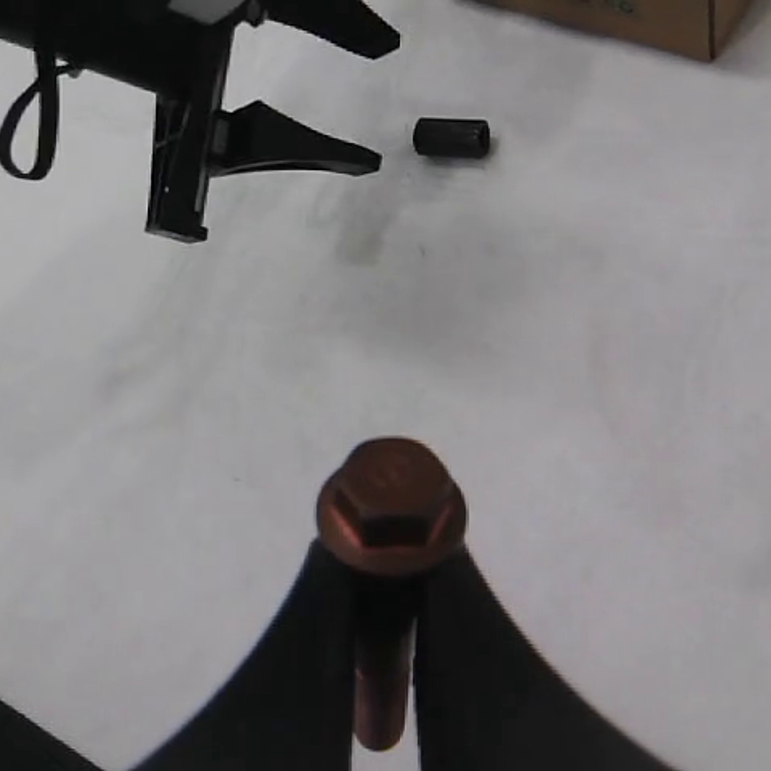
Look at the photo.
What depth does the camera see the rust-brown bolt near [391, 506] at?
around 0.092 meters
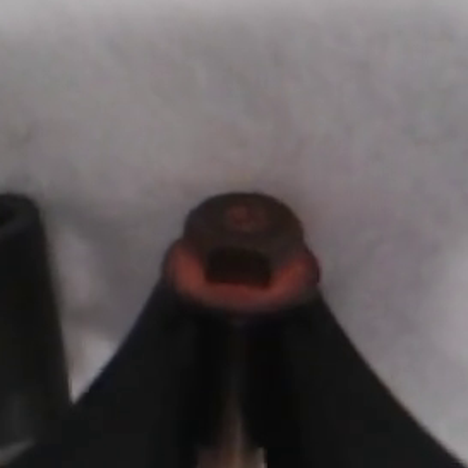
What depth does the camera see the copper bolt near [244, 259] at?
around 0.102 meters
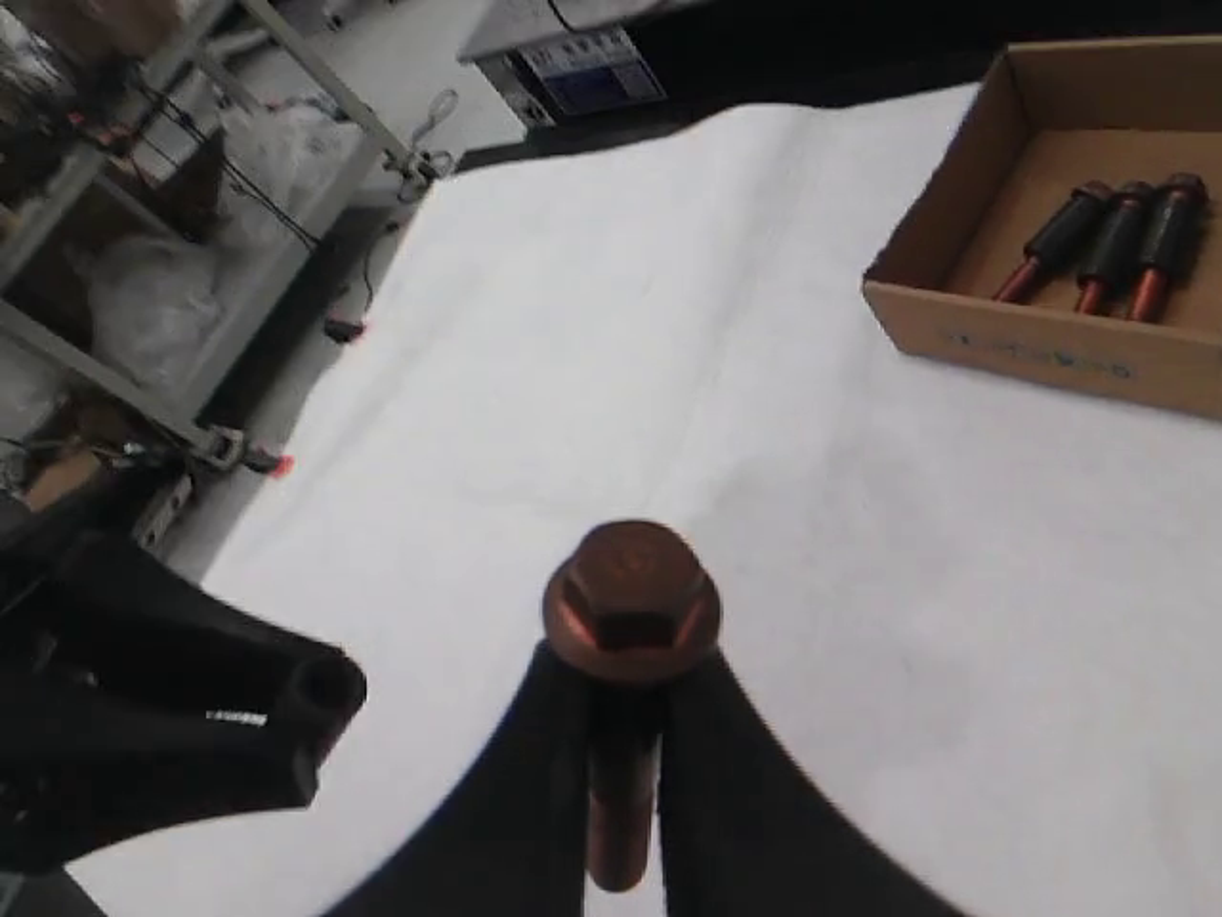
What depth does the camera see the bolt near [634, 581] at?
around 0.095 meters
